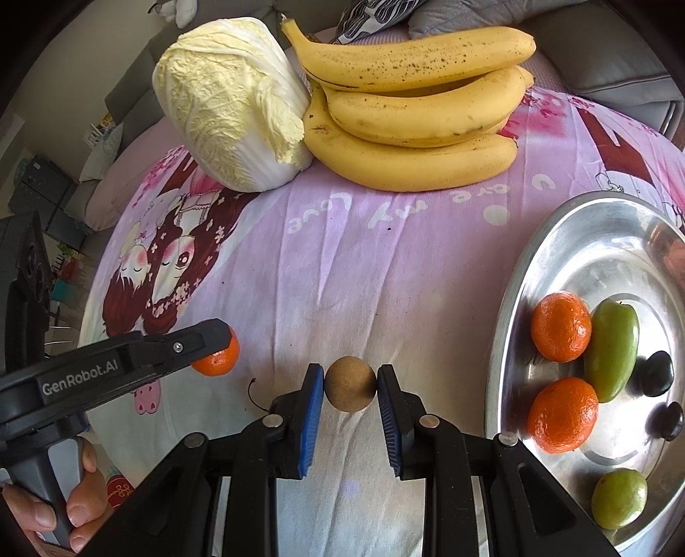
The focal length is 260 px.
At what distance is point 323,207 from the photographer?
0.657 ft

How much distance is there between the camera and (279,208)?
218mm

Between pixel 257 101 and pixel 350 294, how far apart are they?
141mm

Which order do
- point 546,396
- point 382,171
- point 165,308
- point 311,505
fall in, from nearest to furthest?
point 546,396 → point 311,505 → point 382,171 → point 165,308

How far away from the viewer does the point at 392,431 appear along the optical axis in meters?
0.080

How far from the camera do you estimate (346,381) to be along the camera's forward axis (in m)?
0.114

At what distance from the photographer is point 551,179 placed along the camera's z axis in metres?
0.144

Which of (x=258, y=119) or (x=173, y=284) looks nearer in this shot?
(x=258, y=119)

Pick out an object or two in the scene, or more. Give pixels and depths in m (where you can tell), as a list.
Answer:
- small round brown fruit (351, 390): 0.114 m
- cartoon-printed sheet (342, 266): 0.180 m
- shiny metal tray (569, 239): 0.113 m
- round green fruit (618, 497)
- long green fruit (612, 347)
- napa cabbage (231, 102): 0.120 m

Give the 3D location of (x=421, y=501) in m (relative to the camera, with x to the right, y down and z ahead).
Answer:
(0.042, 0.114, 0.114)

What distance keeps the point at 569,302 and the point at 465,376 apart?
0.071m

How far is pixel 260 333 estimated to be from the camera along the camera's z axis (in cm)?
18.5

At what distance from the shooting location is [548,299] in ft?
0.355

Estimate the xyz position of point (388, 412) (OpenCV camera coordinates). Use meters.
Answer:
(0.015, 0.041, 0.091)

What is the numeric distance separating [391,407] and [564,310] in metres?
0.098

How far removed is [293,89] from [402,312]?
0.178m

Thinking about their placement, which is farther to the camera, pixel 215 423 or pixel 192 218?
pixel 192 218

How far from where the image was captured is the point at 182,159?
1.194 ft
